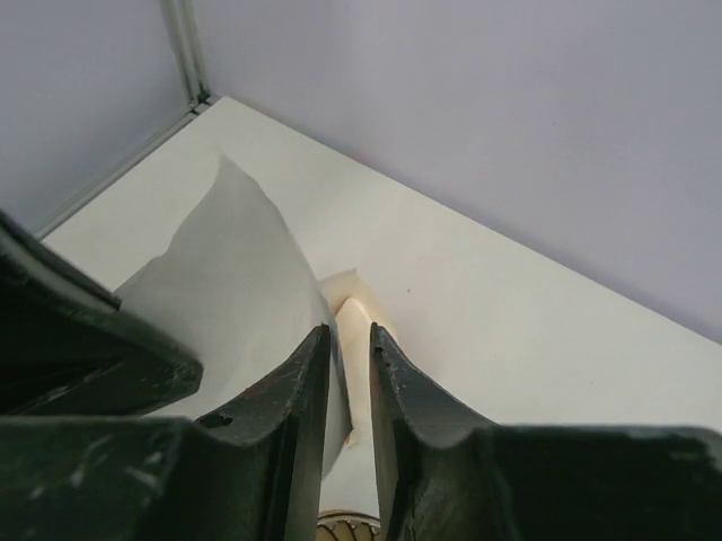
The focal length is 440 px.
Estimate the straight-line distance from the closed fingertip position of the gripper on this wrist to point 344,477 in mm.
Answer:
363

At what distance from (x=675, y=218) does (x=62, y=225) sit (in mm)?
754

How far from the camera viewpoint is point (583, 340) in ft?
1.883

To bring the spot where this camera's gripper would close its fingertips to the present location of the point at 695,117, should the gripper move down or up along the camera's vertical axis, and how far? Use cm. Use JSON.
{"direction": "up", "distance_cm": 16.9}

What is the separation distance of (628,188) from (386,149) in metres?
0.321

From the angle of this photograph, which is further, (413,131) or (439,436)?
(413,131)

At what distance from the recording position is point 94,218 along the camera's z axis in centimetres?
58.5

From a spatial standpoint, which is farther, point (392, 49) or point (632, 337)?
point (632, 337)

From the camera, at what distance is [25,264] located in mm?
90

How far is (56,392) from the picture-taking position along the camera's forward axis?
111 millimetres

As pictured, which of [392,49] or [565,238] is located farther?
[565,238]

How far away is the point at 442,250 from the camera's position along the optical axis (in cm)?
62.4

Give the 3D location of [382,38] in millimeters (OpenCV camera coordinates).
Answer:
(26, -281, 524)

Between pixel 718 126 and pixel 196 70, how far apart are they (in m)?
0.712

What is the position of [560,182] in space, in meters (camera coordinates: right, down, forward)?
(0.245, -0.114, 0.541)

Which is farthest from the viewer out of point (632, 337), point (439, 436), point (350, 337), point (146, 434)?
point (632, 337)

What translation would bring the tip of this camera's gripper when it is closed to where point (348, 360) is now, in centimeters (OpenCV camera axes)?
(-1.0, 6.9, 31.1)

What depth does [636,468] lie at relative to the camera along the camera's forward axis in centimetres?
3.2

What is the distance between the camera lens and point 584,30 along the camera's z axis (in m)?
0.410

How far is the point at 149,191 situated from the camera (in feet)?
2.032

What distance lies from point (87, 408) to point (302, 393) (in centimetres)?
7.2

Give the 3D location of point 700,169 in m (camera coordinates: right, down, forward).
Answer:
(0.346, -0.107, 0.446)

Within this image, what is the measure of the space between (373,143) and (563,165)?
0.266 m

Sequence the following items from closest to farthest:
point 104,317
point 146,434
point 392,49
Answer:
point 146,434
point 104,317
point 392,49

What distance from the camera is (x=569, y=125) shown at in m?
0.483

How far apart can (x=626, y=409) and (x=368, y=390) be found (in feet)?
1.088

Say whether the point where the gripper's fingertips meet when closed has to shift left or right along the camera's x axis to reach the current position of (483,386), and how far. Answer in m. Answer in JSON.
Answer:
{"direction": "right", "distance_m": 0.150}
